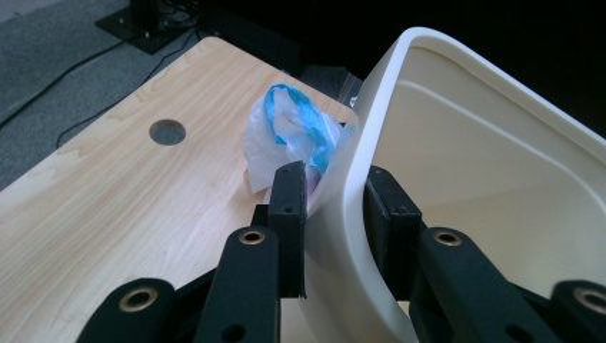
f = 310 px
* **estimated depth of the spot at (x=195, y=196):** 40.6 centimeters
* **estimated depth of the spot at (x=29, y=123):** 106.8 centimeters
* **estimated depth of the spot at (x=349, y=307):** 7.8 centimeters
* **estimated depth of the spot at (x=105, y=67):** 129.9 centimeters
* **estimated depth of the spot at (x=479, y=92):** 19.8 centimeters
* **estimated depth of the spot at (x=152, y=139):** 43.3 centimeters
